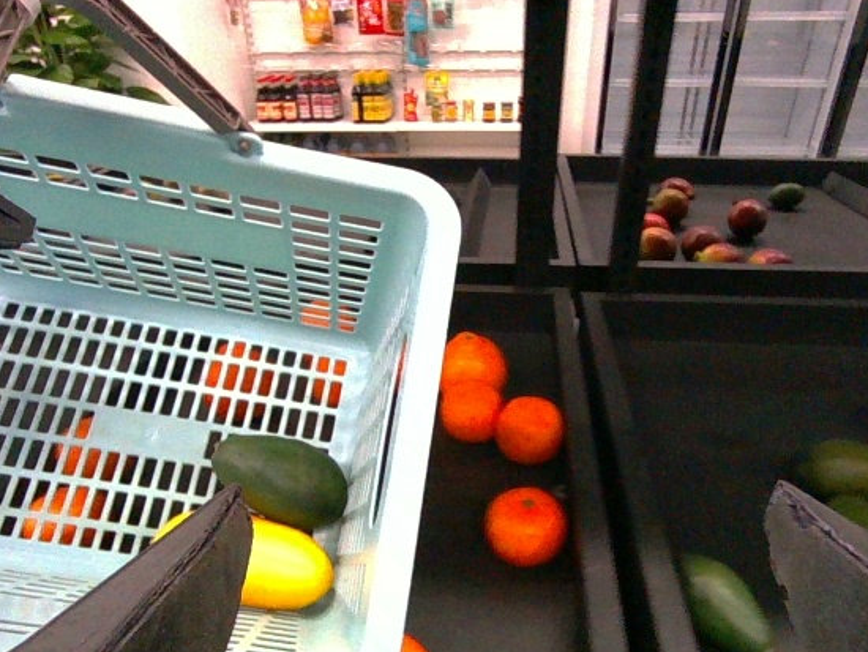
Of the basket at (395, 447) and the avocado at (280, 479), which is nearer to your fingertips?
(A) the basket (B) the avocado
(A)
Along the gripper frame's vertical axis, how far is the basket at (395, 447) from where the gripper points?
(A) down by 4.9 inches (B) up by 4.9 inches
(A)
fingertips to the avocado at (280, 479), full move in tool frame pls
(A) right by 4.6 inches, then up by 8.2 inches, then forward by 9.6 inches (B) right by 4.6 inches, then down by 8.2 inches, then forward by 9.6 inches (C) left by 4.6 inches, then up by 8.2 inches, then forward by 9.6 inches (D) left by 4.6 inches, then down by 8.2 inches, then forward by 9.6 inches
(D)
